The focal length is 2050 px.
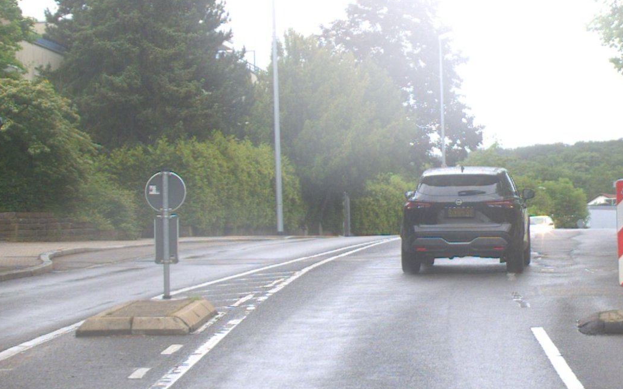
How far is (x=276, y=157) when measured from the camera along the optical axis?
7411 centimetres

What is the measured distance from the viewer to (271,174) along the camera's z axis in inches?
2837

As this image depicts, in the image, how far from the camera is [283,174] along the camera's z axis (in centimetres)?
7431

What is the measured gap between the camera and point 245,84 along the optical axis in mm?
77675

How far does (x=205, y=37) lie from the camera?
66013 mm

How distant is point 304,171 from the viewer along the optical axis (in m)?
78.7

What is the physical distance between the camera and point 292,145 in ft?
262

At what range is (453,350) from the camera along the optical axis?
55.9ft
